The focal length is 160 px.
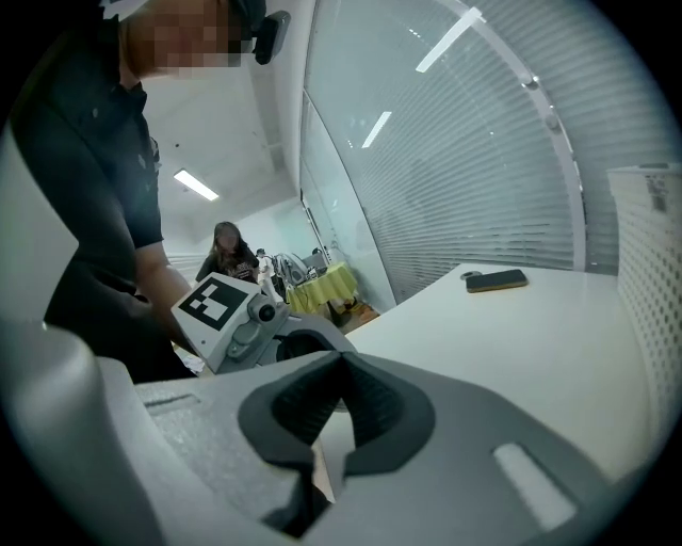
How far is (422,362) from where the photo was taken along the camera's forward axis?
0.774 feet

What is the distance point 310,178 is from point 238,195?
9.286 ft

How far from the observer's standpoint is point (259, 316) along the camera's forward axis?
141mm

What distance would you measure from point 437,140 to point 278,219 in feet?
13.897

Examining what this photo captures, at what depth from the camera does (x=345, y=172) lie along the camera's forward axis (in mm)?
1153

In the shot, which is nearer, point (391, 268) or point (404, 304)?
point (404, 304)

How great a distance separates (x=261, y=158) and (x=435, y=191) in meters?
4.274

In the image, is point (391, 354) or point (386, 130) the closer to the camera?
point (391, 354)

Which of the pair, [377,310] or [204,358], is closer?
[204,358]

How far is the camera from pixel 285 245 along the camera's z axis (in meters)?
4.103

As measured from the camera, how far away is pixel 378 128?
0.609 meters

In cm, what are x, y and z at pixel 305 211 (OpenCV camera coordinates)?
(-93.6, -162.2, 409.6)

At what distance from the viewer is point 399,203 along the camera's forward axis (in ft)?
2.565

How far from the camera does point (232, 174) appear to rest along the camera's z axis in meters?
3.192

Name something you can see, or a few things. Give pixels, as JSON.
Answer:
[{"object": "person", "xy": [229, 251]}]

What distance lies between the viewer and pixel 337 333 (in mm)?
160

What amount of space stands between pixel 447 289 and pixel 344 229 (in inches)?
61.62

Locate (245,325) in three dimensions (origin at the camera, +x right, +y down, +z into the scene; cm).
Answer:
(-9.1, 5.1, 13.7)
